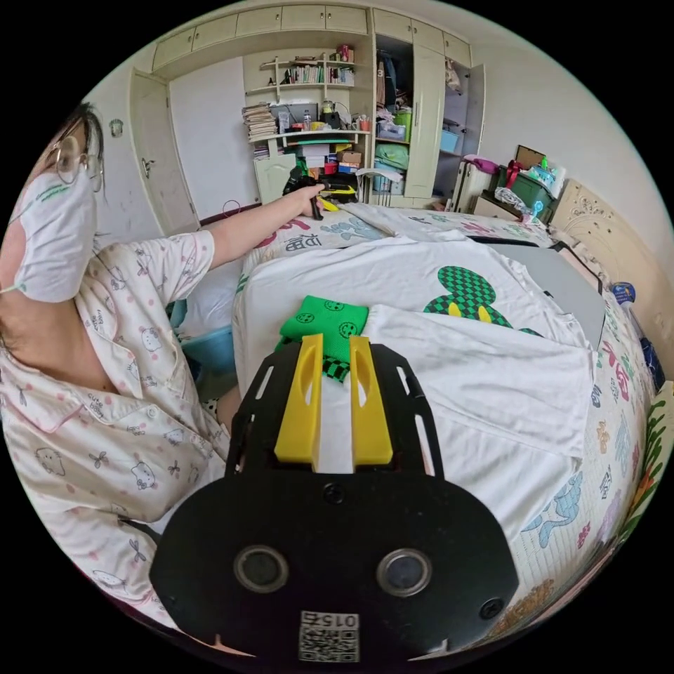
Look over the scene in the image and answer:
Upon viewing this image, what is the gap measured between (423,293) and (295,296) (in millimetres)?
271

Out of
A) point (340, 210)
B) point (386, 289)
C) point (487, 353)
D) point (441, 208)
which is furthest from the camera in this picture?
point (441, 208)

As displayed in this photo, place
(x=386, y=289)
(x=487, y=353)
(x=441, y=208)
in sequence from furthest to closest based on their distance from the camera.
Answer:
(x=441, y=208) > (x=386, y=289) > (x=487, y=353)

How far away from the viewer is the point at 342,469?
209mm

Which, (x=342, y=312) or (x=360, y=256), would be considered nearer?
(x=342, y=312)

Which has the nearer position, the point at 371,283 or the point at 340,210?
the point at 371,283

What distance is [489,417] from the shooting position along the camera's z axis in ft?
0.744

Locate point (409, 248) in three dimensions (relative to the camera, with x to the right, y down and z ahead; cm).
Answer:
(21.2, -27.1, 51.8)

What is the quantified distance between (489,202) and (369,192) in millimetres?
1638

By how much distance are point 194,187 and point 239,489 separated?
13.097 ft

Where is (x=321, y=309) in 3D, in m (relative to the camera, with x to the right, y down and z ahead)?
(-0.024, -0.053, 0.325)

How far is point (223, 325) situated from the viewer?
2.503 feet

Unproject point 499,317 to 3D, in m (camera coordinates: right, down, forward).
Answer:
(0.363, -0.053, 0.353)

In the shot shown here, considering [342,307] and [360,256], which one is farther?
[360,256]

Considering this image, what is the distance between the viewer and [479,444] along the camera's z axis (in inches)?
8.19

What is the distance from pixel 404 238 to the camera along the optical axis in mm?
547

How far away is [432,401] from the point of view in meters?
0.253

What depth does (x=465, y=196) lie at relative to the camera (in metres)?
1.895

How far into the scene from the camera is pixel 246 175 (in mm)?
2289

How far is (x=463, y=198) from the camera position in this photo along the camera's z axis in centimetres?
196.4

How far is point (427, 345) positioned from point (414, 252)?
339 millimetres

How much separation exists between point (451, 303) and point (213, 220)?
3.914 m

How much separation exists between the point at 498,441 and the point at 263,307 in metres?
0.471
